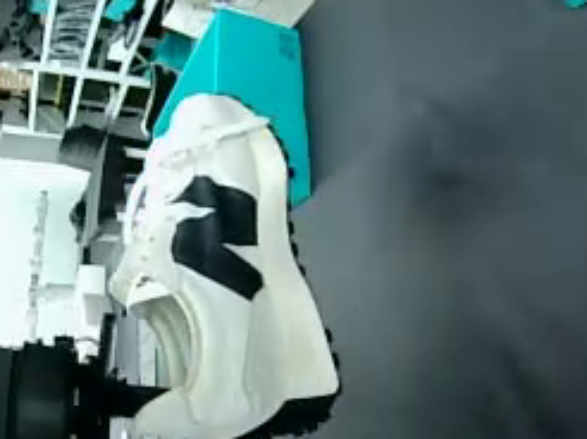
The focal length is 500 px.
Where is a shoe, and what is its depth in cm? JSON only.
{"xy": [208, 270], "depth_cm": 30.4}
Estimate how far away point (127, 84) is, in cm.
403.7
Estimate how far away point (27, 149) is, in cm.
450.1
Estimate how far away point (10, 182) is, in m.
4.443
